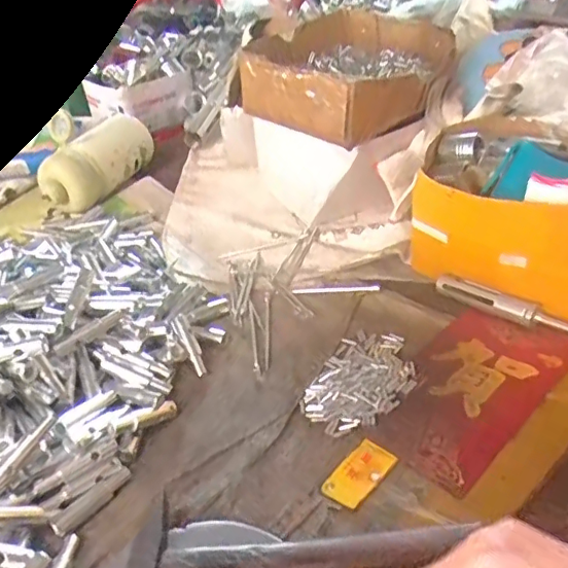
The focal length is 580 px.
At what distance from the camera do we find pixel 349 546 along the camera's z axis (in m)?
0.284

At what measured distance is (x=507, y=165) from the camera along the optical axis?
458mm

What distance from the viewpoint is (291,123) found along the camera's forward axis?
54.1 centimetres

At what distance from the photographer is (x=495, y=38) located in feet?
2.016

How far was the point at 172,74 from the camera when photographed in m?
0.806

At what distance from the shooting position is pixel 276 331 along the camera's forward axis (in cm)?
45.9

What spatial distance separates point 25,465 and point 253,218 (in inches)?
13.32

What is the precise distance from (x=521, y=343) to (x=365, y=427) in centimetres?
13.3

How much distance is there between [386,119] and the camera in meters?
0.517

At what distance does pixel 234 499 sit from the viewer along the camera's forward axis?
335mm

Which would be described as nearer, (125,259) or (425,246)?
(425,246)

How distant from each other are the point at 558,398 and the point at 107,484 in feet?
0.938

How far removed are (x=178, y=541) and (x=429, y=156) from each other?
351 mm

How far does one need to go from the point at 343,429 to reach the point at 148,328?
16.0 cm

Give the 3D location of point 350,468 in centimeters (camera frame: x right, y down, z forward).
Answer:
(3.9, 10.9, 34.3)

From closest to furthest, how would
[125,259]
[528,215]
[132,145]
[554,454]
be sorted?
[554,454] < [528,215] < [125,259] < [132,145]

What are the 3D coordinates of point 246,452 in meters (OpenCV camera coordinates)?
(-0.023, 0.105, 0.362)

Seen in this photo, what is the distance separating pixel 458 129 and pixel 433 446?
28.4 cm

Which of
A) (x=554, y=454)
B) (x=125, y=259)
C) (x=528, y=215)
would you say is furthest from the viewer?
(x=125, y=259)

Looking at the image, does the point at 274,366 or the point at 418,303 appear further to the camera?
the point at 418,303

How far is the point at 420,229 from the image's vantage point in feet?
1.565

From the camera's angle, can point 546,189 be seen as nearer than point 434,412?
No

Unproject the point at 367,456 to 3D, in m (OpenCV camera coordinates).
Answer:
(0.050, 0.104, 0.350)
